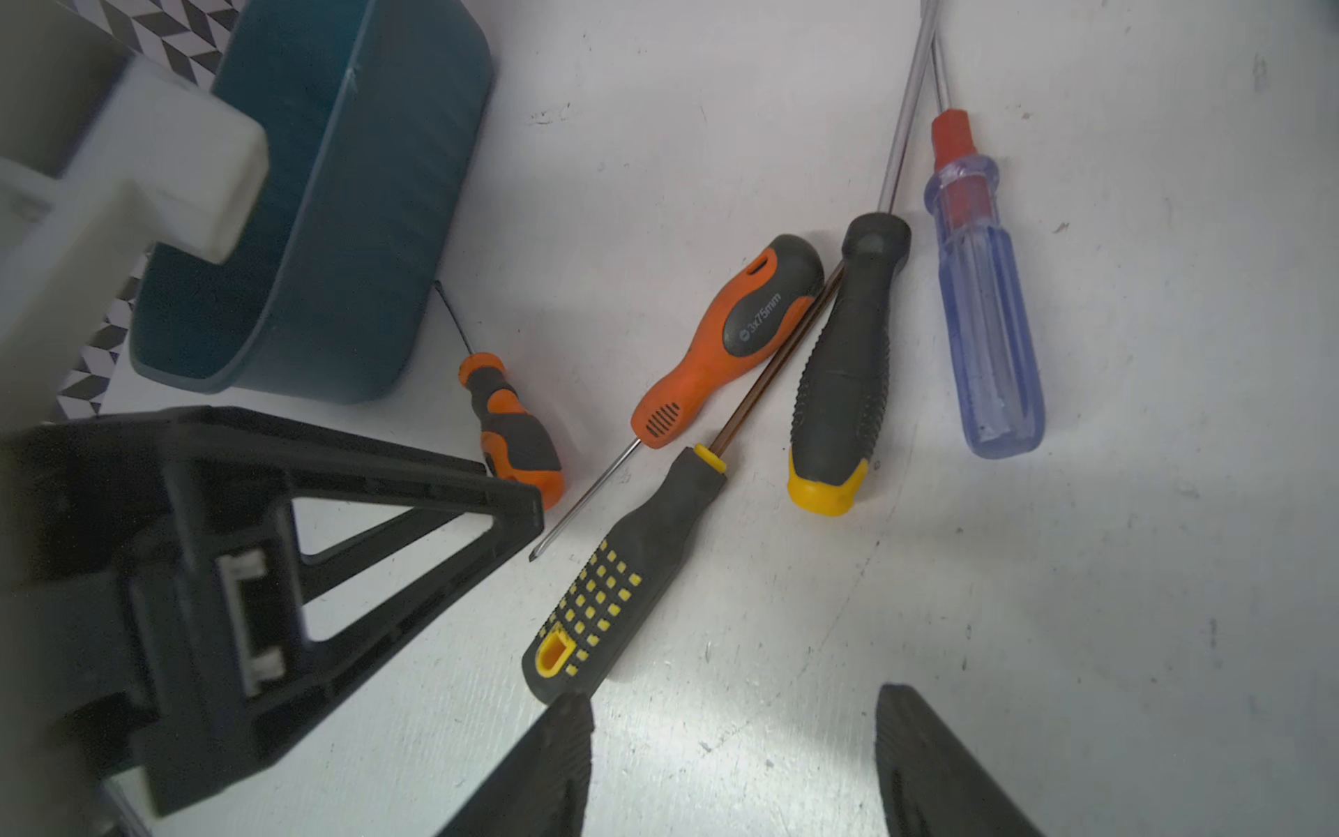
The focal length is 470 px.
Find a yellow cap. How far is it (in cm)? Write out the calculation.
Location: (820, 498)
Opposite edges: (788, 483), (858, 488)
Span in pixels = sqrt((858 - 788)^2 + (488 - 483)^2) = 70 px
Real span: about 1.9 cm
Distance from the camera = focal length * real span / span in pixels = 470 * 1.9 / 70 = 12.8 cm
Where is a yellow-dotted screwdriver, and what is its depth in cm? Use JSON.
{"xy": [607, 602], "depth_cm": 14.8}
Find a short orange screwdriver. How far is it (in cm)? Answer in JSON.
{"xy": [755, 312], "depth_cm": 15.0}
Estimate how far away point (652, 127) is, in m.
0.214
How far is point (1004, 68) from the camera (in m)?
0.153
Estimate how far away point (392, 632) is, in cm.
11.7
